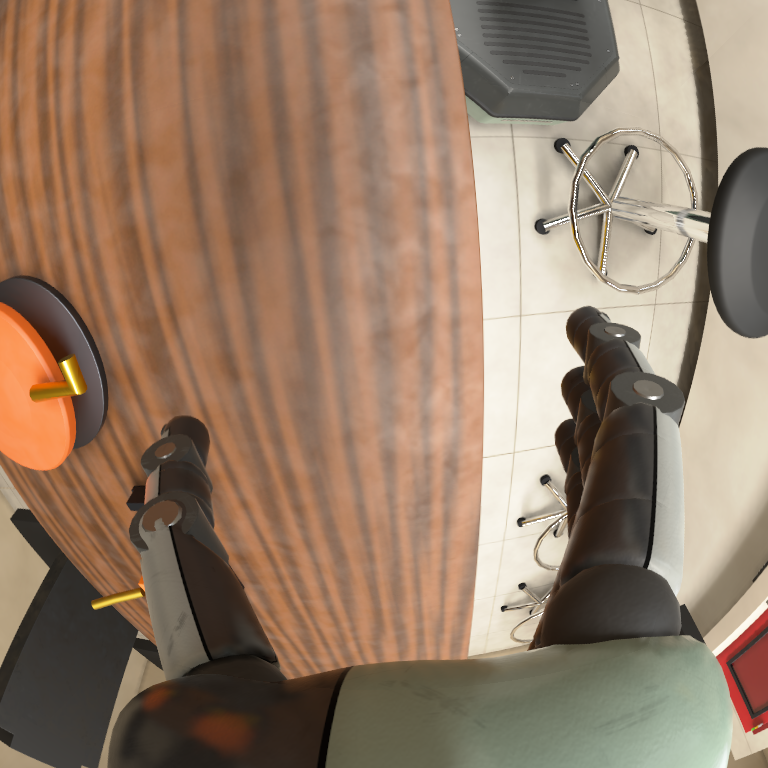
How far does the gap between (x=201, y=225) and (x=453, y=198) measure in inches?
9.50

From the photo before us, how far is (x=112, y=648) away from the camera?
0.80m

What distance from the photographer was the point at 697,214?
576 mm

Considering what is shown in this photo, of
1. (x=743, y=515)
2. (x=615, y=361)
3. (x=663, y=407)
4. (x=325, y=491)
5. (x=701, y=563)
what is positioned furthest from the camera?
(x=701, y=563)

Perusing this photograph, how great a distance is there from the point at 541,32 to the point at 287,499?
105.1 cm

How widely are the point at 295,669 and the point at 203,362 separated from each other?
2.881 ft

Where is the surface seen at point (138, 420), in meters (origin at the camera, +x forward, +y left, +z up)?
(0.430, 0.314, -0.047)

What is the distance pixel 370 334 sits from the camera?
391 mm

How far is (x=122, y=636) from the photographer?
2.828 ft

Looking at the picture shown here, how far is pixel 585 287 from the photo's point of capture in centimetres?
112.1

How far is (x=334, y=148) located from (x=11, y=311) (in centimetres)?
38.5

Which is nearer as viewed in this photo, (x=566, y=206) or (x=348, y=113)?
(x=348, y=113)

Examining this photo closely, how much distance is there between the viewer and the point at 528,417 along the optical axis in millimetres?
1351

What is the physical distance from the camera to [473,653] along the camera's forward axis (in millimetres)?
2386

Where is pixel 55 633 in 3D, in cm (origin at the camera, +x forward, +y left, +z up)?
(61.0, 86.2, -65.5)

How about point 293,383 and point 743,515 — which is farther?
point 743,515

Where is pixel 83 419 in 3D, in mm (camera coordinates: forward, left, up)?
(408, 397, -47)

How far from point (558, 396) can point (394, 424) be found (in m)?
1.07

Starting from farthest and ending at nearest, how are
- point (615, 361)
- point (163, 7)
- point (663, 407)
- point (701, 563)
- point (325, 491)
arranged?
point (701, 563) > point (325, 491) > point (163, 7) > point (615, 361) > point (663, 407)

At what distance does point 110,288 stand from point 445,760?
1.537 feet

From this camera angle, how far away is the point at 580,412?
0.11 metres

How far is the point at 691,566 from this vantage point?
3.756 feet

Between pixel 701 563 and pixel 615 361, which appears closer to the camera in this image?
pixel 615 361
